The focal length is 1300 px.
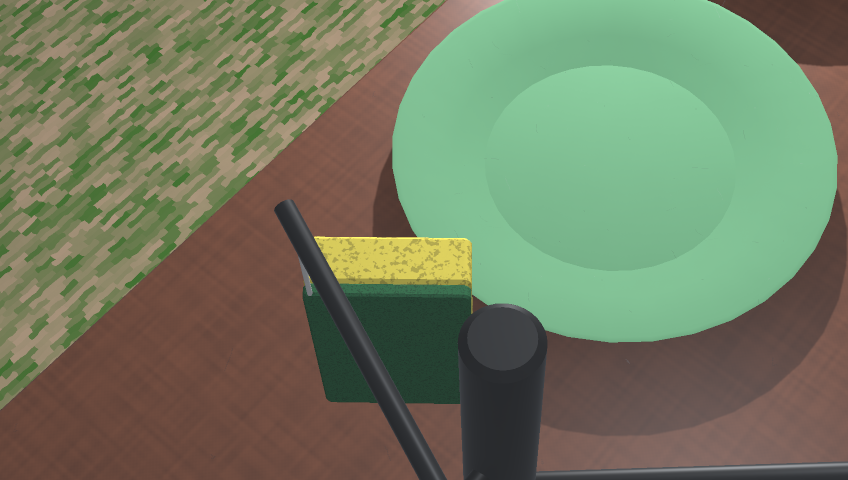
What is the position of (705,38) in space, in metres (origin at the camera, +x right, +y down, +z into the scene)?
(0.175, -0.125, 0.809)

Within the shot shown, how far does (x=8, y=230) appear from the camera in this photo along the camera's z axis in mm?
1744

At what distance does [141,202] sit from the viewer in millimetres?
1758

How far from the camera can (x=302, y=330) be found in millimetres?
731

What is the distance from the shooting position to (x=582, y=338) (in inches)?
27.40

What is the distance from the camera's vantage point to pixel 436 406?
0.703 meters

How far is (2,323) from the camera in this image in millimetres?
1670

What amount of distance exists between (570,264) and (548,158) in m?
0.074

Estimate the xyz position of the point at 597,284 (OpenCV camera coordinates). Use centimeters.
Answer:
(9.7, 2.5, 72.9)

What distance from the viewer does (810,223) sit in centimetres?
73.0

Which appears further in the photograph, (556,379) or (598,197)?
(598,197)

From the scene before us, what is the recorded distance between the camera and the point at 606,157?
77.9 cm

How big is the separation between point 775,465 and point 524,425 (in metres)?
0.080

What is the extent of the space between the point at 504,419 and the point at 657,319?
0.438 metres

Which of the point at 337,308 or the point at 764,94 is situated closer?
the point at 337,308

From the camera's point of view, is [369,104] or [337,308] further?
[369,104]

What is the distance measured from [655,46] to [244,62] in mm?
1146

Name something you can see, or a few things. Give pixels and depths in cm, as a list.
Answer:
- sponge (396, 314): 55.0 cm
